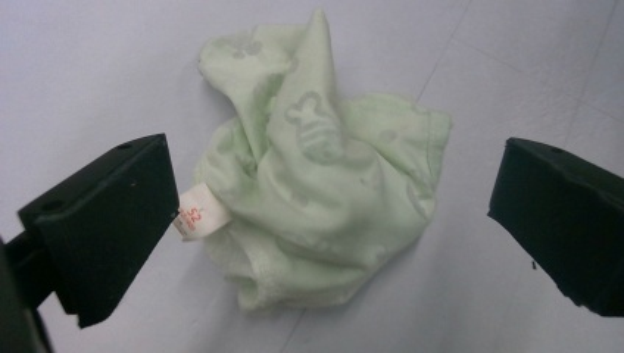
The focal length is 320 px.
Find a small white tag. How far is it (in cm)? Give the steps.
Position in the image: (205, 215)
Opposite edges: (184, 193), (211, 233)
Span in the image = sqrt((211 - 184)**2 + (233 - 193)**2) = 48 px
True span ~ 2.0 cm
Depth = focal length * true span / span in the image = 320 * 2.0 / 48 = 13.3 cm
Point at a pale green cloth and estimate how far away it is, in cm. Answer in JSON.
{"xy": [320, 165], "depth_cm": 12.9}
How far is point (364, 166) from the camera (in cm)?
13.7
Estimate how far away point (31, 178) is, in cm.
17.0
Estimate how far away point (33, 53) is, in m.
0.193
